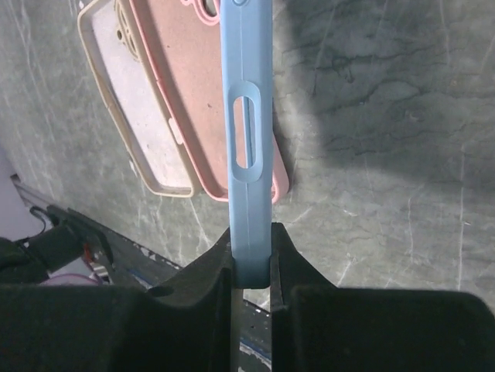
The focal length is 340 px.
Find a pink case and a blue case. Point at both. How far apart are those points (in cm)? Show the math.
Pink case: at (179, 40), depth: about 20.4 cm
Blue case: at (245, 15), depth: about 8.2 cm
Difference across the image: about 6.8 cm
Depth difference = 20.4 - 8.2 = 12.2 cm
Straight-line distance = sqrt(difference across the image^2 + depth difference^2) = sqrt(6.8^2 + 12.2^2) = 14.0 cm
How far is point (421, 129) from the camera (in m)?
0.14
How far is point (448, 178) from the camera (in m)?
0.14
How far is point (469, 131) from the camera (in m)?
0.13
